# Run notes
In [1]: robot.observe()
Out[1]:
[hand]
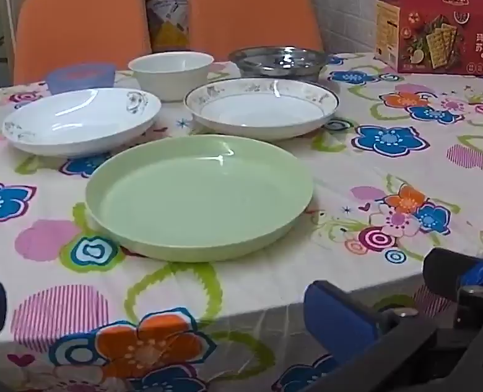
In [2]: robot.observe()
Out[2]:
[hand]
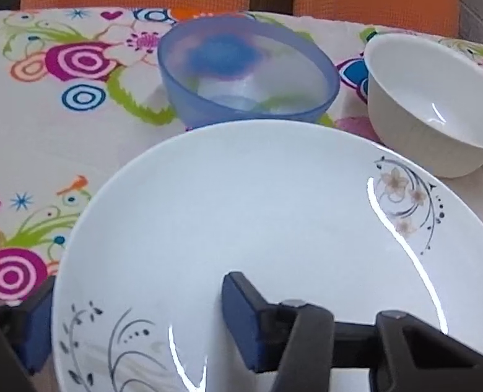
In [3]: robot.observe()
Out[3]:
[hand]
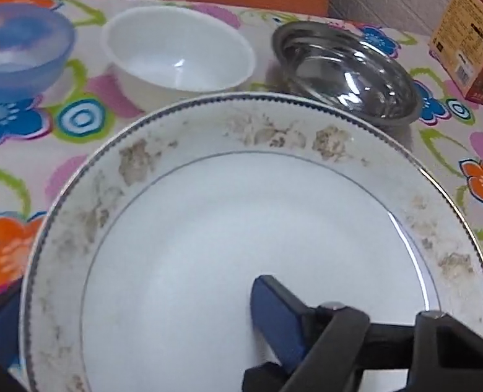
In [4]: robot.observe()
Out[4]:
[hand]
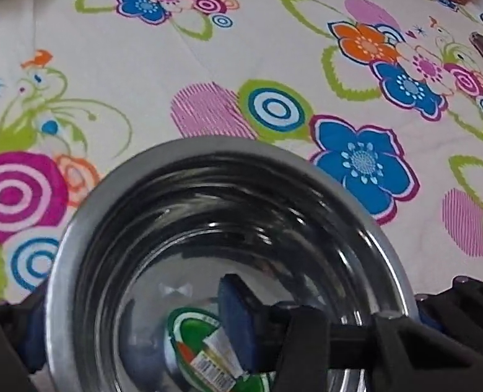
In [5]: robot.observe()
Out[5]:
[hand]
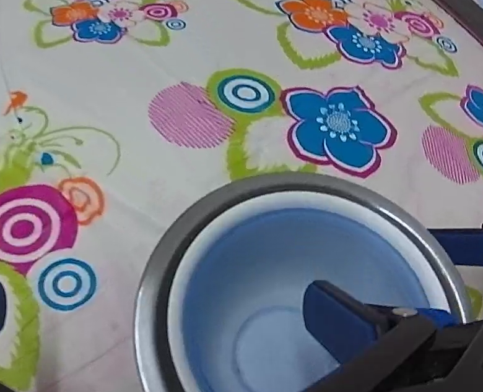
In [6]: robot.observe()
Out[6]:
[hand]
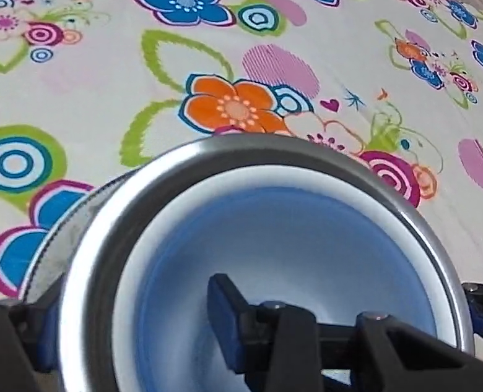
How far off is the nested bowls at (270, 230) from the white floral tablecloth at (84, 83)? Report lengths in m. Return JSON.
{"estimate_m": 0.178}
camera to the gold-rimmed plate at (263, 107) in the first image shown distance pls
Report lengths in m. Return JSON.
{"estimate_m": 0.565}
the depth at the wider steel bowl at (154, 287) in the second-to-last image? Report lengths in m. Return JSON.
{"estimate_m": 0.162}
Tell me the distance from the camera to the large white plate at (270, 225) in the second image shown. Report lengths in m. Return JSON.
{"estimate_m": 0.182}
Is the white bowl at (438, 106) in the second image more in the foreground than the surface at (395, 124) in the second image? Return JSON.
{"estimate": false}
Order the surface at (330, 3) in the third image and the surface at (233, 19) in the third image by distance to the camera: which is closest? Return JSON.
{"estimate": "surface at (233, 19) in the third image"}
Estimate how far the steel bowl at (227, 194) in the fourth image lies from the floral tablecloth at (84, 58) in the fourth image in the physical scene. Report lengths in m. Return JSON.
{"estimate_m": 0.151}
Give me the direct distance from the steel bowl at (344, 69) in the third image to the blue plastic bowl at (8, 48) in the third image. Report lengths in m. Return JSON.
{"estimate_m": 0.301}
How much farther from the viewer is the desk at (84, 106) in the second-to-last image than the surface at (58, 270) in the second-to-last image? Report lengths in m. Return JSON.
{"estimate_m": 0.066}
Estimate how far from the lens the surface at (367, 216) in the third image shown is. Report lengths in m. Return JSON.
{"estimate_m": 0.172}
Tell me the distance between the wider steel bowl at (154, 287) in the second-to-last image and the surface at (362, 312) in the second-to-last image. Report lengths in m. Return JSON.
{"estimate_m": 0.079}
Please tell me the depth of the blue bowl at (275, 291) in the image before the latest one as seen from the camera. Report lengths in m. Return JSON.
{"estimate_m": 0.211}
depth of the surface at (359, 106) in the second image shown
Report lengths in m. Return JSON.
{"estimate_m": 0.310}
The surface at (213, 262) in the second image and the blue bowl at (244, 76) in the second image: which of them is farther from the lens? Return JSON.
{"estimate": "blue bowl at (244, 76) in the second image"}
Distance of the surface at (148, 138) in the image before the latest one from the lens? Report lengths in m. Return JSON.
{"estimate_m": 0.265}
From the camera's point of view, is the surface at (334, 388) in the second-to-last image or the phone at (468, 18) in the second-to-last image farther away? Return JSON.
{"estimate": "phone at (468, 18) in the second-to-last image"}
